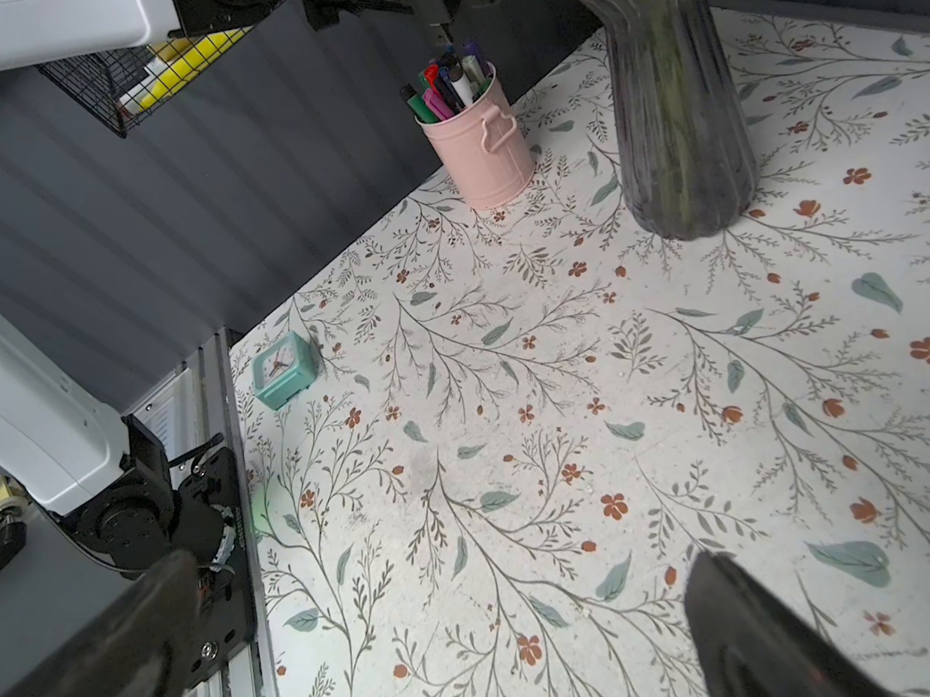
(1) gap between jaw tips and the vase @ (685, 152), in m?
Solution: Approx. 0.350 meters.
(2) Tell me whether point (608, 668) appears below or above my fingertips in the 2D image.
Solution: Below.
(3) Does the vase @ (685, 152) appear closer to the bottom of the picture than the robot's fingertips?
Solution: No.
